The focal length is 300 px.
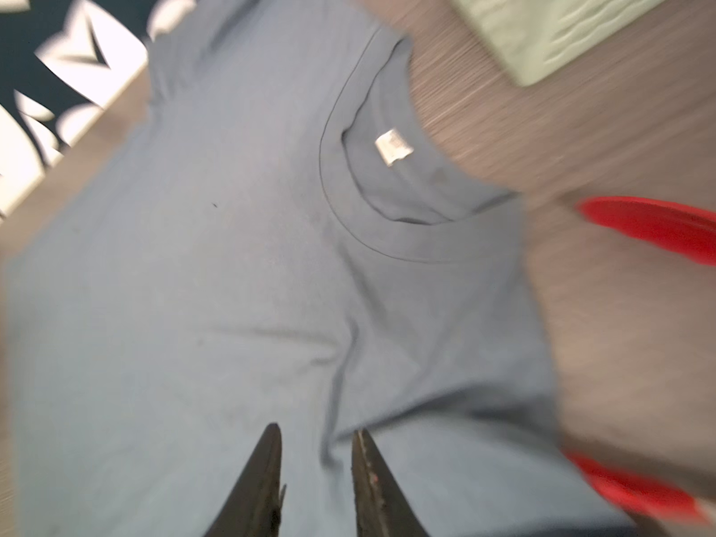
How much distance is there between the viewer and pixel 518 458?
18.6cm

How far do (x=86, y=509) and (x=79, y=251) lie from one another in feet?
0.981

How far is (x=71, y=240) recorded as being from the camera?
15.24 inches

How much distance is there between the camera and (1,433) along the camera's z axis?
1.247ft

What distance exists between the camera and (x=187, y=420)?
0.268 metres

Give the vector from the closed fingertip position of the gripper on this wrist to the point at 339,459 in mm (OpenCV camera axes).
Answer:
(-1, 79, 125)

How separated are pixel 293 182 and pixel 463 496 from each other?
0.820ft

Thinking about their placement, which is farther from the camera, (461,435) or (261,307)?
(261,307)

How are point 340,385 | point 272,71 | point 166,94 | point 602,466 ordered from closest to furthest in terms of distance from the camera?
1. point 602,466
2. point 340,385
3. point 272,71
4. point 166,94

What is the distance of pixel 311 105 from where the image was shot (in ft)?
0.907

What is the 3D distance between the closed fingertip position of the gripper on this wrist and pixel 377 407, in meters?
0.132

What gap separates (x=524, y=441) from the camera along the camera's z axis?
18.6cm

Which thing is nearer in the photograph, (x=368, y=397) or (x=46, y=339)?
(x=368, y=397)

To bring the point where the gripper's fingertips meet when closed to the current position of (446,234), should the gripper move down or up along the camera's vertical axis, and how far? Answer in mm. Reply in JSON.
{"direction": "up", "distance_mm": 73}

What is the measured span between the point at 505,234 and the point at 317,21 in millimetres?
256

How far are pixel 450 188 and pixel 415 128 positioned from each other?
0.054m

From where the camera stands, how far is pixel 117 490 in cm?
28.5

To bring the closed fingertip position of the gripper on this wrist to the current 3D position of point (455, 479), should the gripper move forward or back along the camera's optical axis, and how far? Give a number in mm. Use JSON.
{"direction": "forward", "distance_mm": 101}

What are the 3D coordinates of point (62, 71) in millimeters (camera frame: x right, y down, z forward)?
(-414, -260, 372)

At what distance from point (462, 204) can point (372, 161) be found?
0.078m

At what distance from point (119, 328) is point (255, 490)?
36.5 centimetres

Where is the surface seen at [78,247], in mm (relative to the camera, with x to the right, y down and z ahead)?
(-396, -29, 377)

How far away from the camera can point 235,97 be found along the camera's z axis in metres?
0.313

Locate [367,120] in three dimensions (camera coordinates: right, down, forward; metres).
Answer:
(0.006, -0.115, 0.255)

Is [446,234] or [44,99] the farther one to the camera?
[44,99]

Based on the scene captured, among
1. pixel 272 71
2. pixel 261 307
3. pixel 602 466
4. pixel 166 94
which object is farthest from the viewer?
pixel 166 94

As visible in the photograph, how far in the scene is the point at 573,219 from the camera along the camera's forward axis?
198 millimetres
